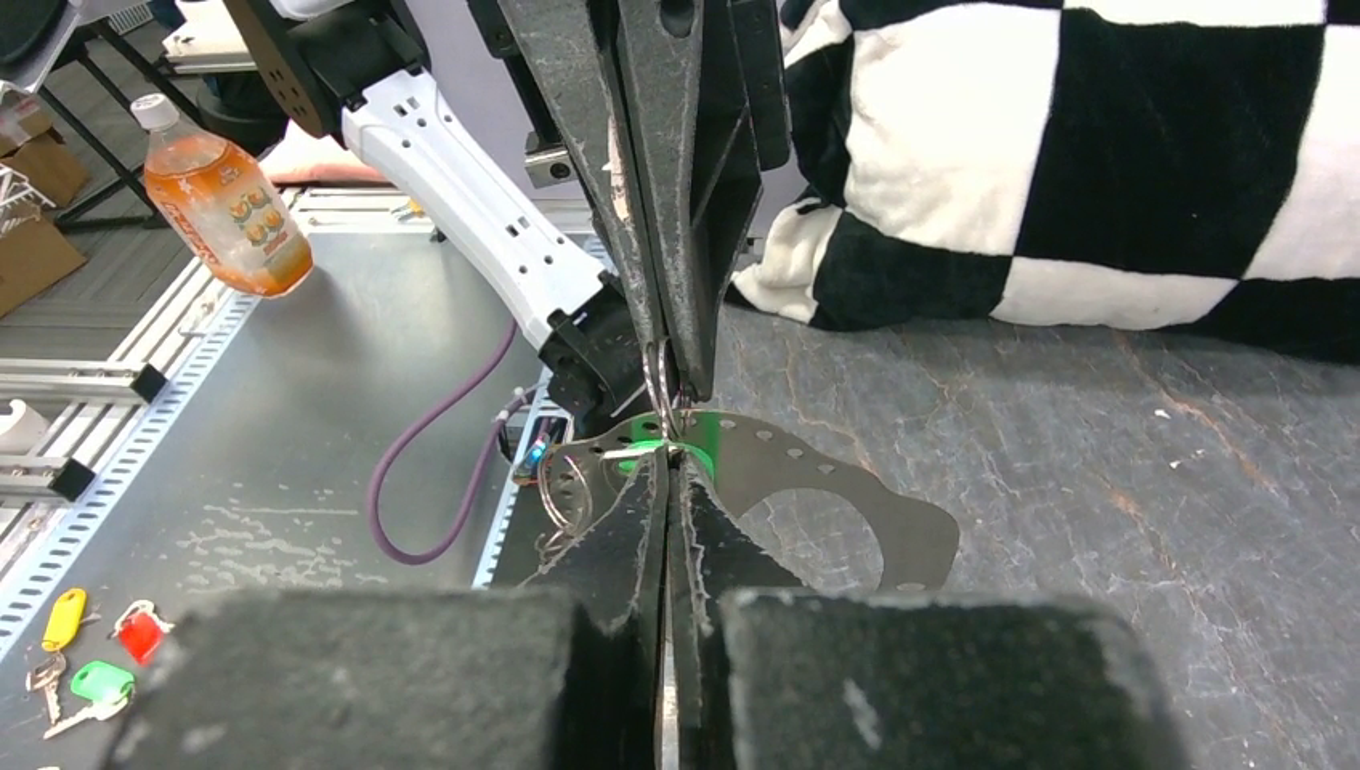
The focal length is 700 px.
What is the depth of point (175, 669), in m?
0.031
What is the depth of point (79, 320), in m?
2.001
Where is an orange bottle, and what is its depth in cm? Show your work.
Position in the image: (214, 196)
Opposite edges: (173, 229), (254, 160)
Apparent span = sqrt((254 - 173)^2 + (229 - 160)^2) = 106 px
Actual span ≈ 10.2 cm
Depth = focal length * actual span / apparent span = 700 * 10.2 / 106 = 67.4 cm
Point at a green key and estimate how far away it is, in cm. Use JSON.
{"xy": [101, 682], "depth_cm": 47.9}
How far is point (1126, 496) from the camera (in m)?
0.499
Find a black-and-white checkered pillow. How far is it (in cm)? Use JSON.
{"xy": [1078, 159], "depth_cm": 45.3}
